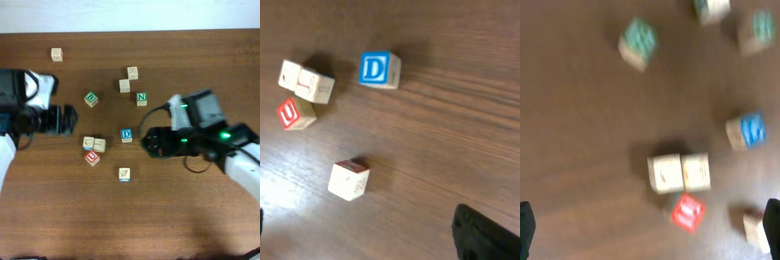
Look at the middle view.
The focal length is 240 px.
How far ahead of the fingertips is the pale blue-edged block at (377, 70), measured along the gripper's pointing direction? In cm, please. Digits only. 15.1
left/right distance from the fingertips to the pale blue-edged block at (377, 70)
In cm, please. 1.9 right
